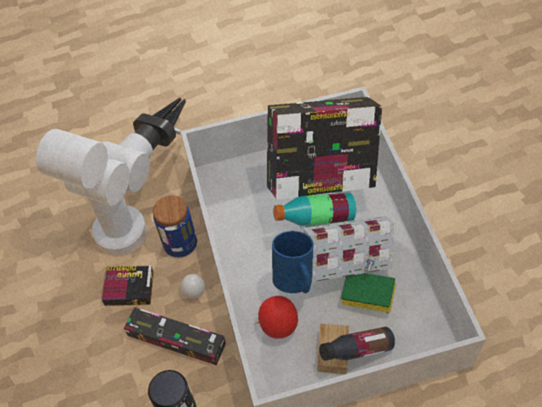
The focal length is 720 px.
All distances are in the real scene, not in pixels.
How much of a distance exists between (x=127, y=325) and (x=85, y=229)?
27.1 centimetres

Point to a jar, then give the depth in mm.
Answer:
(174,226), 1364 mm

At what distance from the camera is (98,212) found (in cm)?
137.4

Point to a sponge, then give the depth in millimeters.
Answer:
[368,292], 1334 millimeters

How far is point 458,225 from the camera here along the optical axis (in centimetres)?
146.5

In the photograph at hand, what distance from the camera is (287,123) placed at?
1285 mm

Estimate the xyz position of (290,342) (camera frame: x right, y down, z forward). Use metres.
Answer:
(0.037, 0.259, 1.338)

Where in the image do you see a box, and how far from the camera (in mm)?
(351, 247), 1326 mm

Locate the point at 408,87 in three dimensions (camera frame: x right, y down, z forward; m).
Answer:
(0.321, -0.270, 1.682)

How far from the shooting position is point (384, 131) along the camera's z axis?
1.458 metres

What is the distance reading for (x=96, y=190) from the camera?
1.292 m

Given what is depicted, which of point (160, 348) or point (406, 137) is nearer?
point (160, 348)

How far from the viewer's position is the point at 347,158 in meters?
1.353

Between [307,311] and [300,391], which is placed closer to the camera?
[300,391]

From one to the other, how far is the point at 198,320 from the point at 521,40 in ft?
3.408

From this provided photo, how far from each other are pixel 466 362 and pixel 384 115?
2.004ft

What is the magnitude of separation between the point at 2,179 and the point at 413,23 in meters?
1.051

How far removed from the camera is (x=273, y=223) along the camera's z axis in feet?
4.880

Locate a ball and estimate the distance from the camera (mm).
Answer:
(192, 286), 1369 mm

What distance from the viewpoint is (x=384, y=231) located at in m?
1.338

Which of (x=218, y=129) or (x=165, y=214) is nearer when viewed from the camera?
(x=165, y=214)
